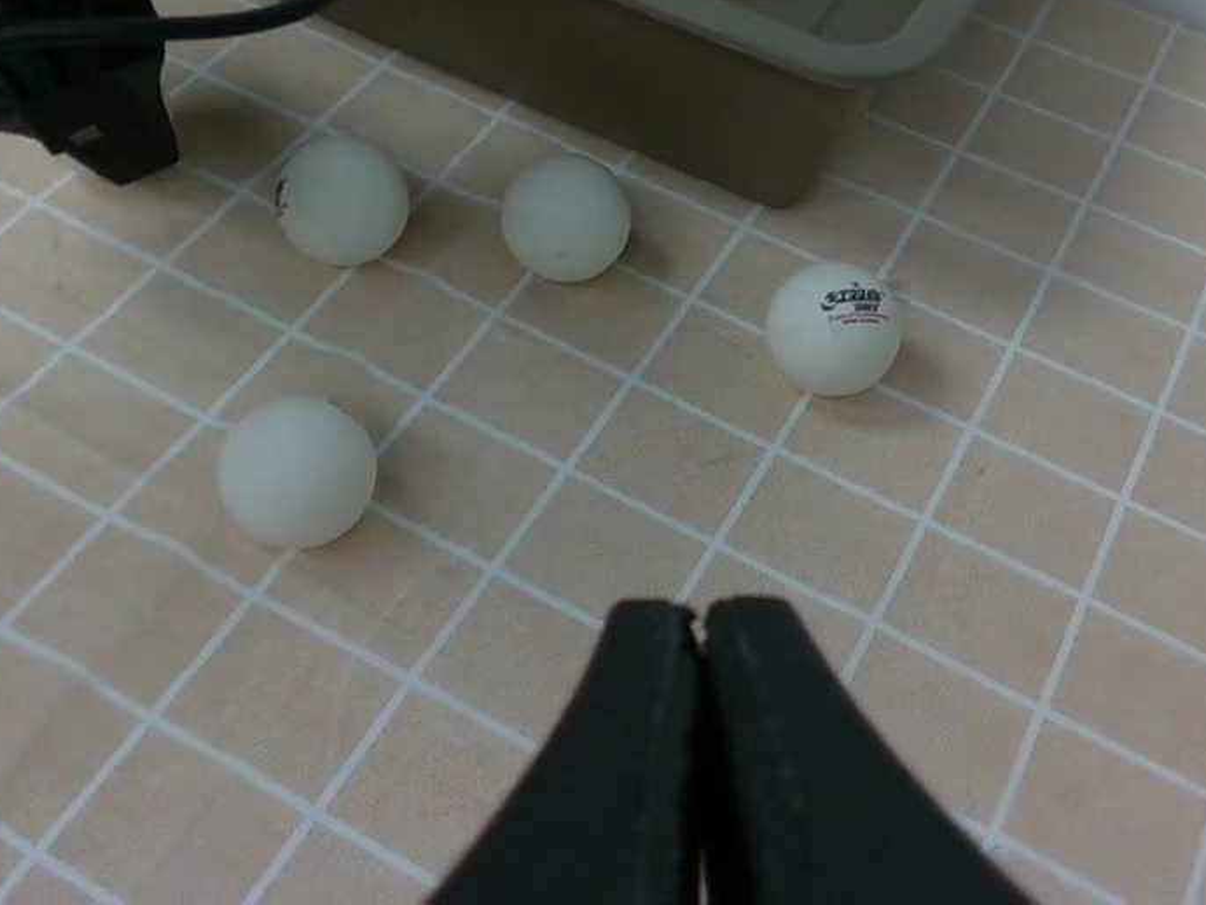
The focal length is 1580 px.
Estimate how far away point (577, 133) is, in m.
0.548
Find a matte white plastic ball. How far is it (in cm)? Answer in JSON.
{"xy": [294, 453], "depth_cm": 40.2}
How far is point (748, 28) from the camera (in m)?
0.454
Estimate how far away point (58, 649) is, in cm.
39.7
